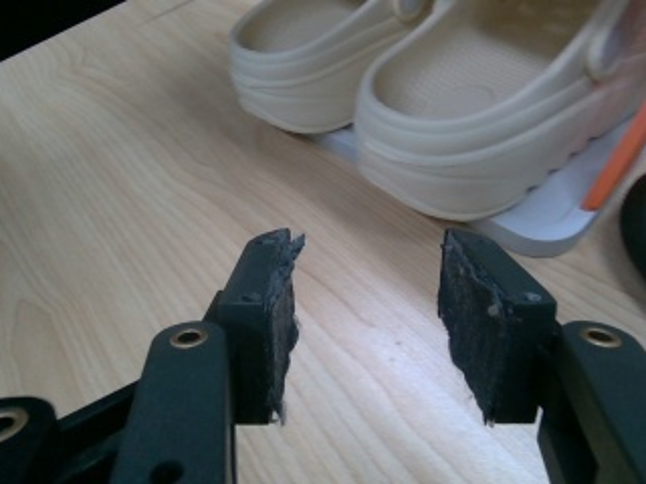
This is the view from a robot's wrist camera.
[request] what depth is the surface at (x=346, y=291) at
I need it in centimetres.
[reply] Approximately 20.8 cm.
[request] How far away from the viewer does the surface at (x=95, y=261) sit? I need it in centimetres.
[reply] Its depth is about 25.1 cm.
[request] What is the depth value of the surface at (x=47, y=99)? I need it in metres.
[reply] It's about 0.376 m away.
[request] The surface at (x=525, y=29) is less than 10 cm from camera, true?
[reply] No.
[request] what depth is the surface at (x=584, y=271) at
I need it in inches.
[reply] Close to 7.5 in.
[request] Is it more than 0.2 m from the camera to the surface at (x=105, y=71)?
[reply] Yes.
